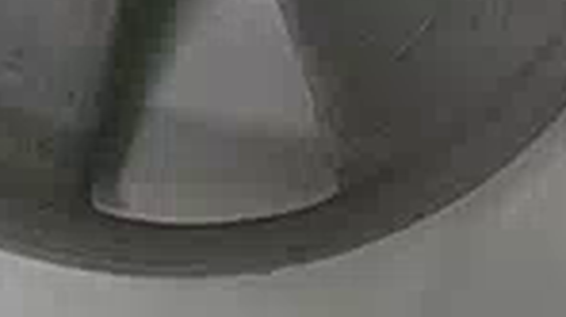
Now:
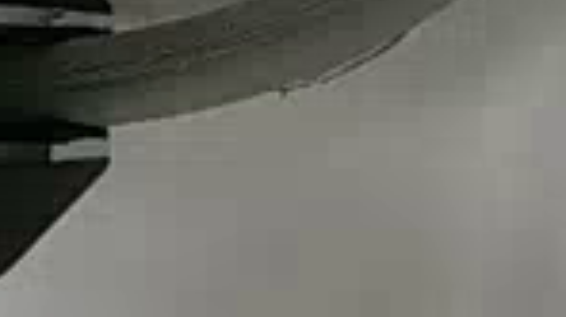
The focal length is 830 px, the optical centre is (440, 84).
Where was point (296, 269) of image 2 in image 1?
out of view
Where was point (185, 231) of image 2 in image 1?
out of view
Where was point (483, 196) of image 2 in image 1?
out of view
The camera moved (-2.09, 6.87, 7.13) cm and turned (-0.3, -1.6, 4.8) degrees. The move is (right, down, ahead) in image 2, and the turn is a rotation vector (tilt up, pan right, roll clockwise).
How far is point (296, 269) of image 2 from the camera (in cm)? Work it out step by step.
Match in image 1: out of view, so can't triangulate
Estimated depth ≈ 21.2 cm
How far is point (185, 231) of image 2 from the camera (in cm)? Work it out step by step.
Match in image 1: out of view, so can't triangulate
Estimated depth ≈ 20.9 cm
